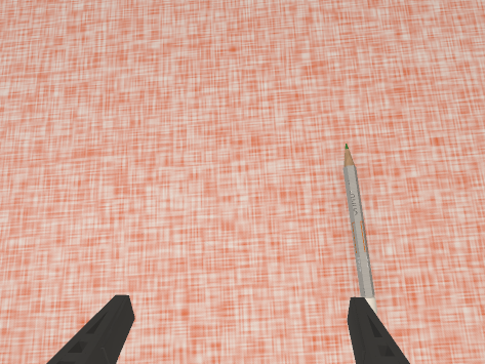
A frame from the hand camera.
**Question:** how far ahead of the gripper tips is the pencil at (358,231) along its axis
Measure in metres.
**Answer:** 0.091 m

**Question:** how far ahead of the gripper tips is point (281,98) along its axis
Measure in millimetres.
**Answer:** 155 mm

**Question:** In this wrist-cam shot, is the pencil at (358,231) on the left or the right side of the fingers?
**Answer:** right

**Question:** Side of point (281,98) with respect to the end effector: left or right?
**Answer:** right

